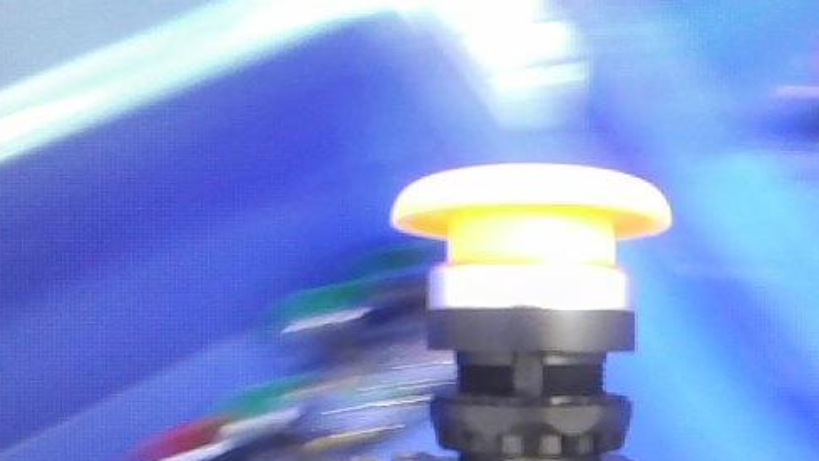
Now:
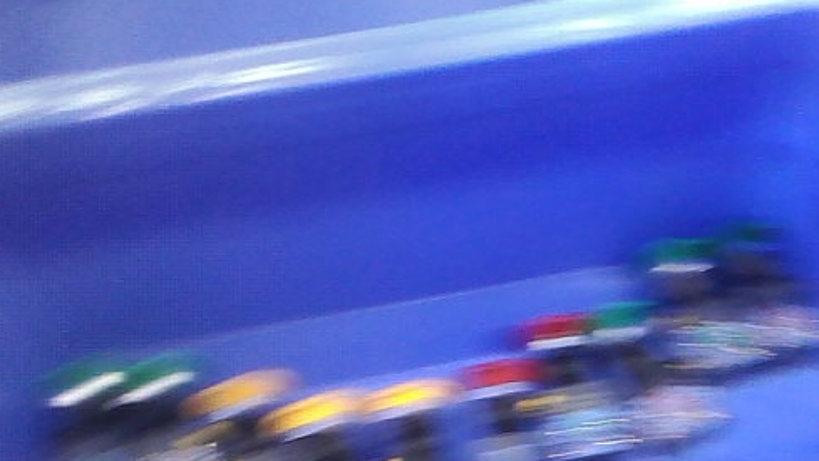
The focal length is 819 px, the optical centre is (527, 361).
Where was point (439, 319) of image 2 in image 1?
[50, 459]
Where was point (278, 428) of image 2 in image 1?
out of view
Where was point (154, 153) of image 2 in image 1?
out of view
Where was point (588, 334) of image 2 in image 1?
[217, 438]
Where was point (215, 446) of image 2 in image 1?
out of view
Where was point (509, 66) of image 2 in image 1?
out of view
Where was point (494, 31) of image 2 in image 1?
out of view
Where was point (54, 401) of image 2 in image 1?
out of view
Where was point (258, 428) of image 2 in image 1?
out of view
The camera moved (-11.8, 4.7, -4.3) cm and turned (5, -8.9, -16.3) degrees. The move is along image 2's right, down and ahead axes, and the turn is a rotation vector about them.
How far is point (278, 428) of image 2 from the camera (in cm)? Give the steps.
Same point in image 1: out of view, so can't triangulate
Depth by eye ≈ 38.7 cm
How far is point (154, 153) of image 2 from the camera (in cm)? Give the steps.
Same point in image 1: out of view, so can't triangulate
Depth by eye ≈ 32.8 cm
